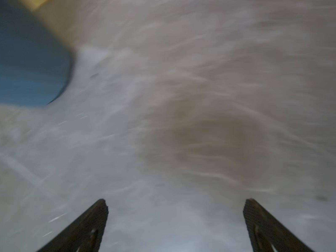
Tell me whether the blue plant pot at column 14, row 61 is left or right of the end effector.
left
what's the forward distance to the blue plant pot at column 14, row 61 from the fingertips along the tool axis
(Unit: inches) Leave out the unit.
3.3
